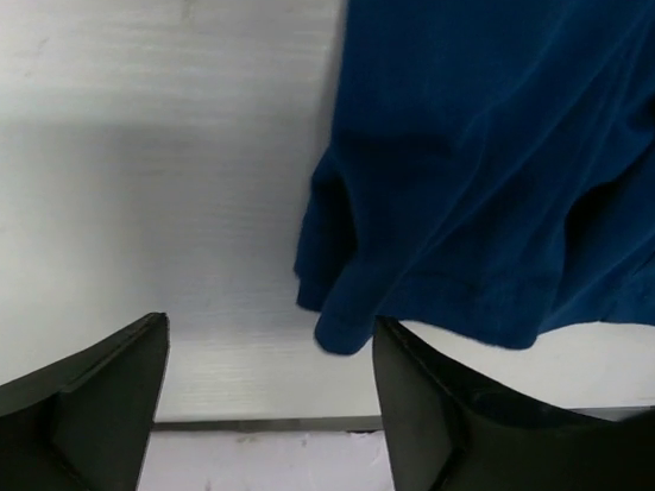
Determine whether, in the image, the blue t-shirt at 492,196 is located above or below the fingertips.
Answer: above
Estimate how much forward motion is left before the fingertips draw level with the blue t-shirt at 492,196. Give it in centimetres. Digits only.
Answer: 2.9
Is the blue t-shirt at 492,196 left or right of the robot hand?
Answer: right
